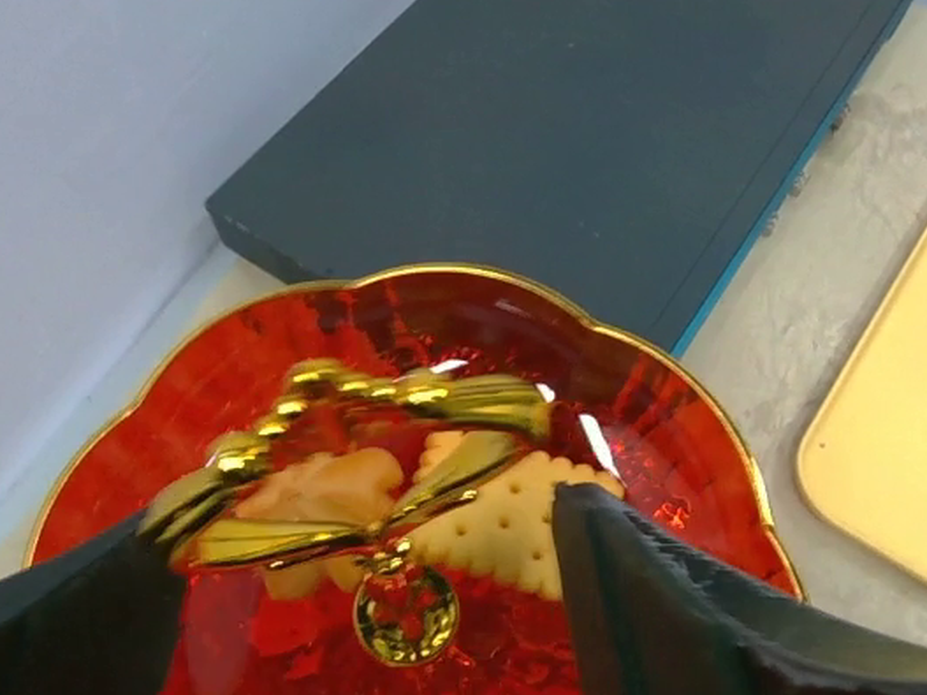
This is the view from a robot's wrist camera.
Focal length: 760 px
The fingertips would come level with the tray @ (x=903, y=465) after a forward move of 15.3 cm.
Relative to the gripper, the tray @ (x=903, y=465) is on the right.
